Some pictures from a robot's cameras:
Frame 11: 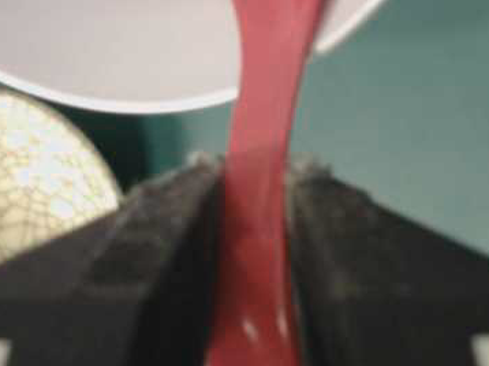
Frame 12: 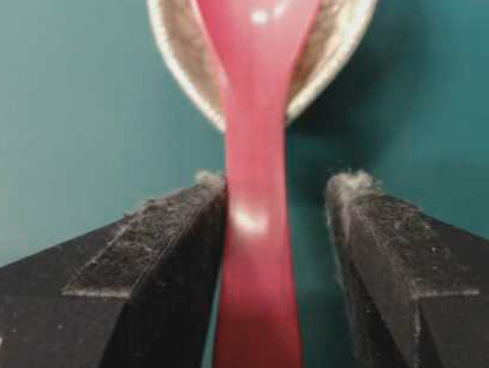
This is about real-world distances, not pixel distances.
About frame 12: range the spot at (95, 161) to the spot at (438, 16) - 4.4 inches
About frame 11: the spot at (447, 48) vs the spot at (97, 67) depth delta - 1.3 inches
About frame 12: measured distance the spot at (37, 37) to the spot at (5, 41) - 0.4 inches
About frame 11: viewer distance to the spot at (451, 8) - 9.0 inches
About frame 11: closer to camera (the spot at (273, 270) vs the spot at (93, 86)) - the spot at (273, 270)
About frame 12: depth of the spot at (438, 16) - 9.2 inches
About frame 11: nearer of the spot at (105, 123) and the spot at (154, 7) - the spot at (154, 7)
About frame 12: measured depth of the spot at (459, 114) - 8.6 inches
